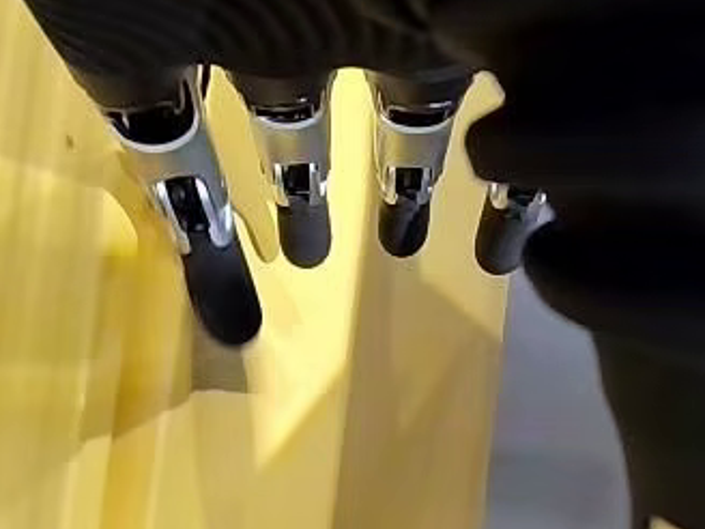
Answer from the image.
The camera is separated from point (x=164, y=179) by 12cm.
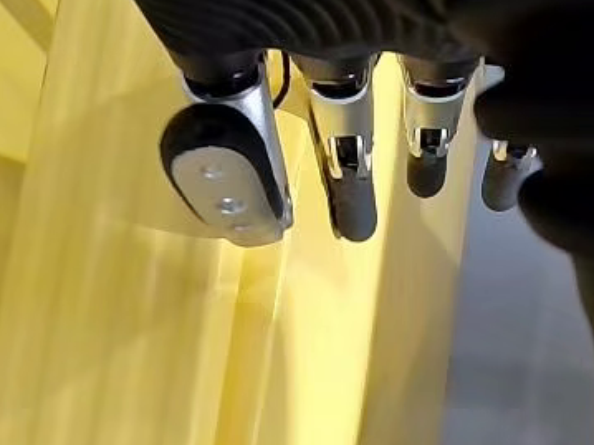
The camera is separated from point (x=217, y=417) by 13cm.
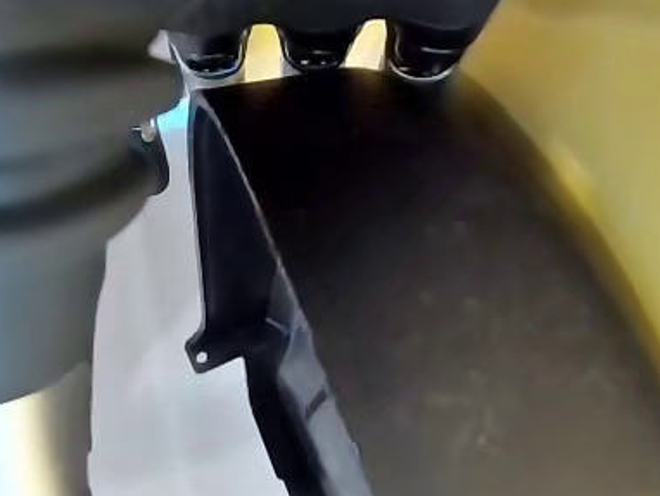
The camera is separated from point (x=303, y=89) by 10cm.
